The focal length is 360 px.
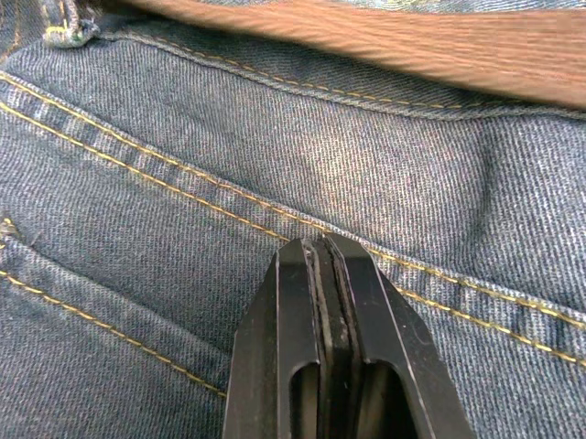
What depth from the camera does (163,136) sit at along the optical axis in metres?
0.112

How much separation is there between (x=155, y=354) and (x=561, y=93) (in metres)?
0.124

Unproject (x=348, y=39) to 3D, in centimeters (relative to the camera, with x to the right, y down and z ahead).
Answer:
(1.5, -4.8, 9.8)

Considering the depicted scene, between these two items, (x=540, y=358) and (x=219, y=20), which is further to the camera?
(x=219, y=20)

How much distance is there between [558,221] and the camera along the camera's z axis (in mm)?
88

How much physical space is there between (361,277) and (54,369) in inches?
3.30

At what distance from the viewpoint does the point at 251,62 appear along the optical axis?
114 mm

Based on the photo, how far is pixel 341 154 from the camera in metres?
0.105

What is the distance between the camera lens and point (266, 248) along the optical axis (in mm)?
100

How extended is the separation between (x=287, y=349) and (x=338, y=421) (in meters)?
0.018

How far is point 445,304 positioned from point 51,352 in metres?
0.103

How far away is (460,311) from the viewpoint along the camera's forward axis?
0.087 metres

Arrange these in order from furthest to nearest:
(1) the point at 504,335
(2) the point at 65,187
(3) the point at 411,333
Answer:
1. (2) the point at 65,187
2. (1) the point at 504,335
3. (3) the point at 411,333

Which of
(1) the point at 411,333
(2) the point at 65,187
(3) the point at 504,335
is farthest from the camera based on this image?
(2) the point at 65,187

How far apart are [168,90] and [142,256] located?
0.054 meters

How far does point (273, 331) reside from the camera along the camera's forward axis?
0.199ft

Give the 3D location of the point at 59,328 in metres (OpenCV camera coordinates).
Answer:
(-0.063, 0.031, 0.096)

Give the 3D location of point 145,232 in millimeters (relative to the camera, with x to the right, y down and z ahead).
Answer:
(-43, 5, 104)

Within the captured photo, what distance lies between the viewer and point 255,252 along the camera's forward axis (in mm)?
101

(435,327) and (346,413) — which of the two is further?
(435,327)

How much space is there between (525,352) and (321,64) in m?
0.092

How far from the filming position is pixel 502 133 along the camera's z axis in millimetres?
94
